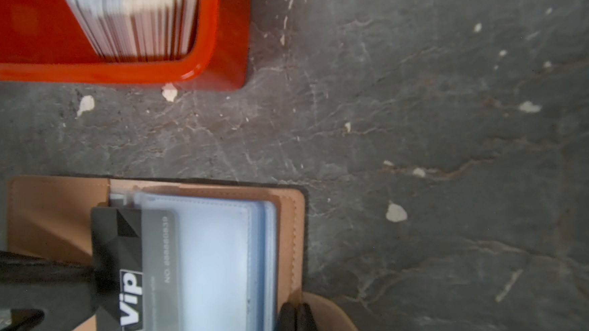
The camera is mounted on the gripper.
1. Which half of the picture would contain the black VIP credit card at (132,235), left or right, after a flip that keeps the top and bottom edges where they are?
right
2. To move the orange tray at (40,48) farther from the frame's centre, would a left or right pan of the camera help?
right
